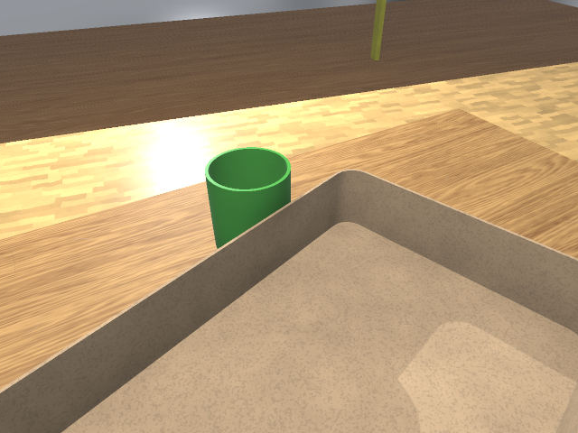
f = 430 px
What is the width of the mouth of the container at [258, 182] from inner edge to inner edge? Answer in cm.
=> 6.7
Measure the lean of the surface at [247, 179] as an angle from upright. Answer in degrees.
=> 0
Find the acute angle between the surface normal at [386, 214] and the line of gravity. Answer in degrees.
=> 90
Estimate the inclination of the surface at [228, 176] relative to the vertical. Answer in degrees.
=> 0
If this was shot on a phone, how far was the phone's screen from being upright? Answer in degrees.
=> 37
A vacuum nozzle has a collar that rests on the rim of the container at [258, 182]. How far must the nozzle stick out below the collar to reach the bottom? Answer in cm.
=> 7.2
